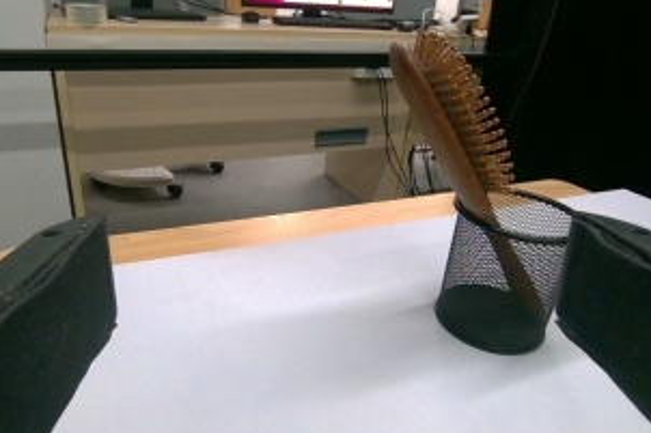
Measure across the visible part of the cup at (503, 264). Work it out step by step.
True size ≈ 12.3 cm
Opposite edges: (487, 349), (517, 192)
Size in pixels = √((517 - 487)² + (349 - 192)²) = 160 px
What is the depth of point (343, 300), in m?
0.387
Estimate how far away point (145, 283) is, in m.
0.393
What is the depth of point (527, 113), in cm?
145.4
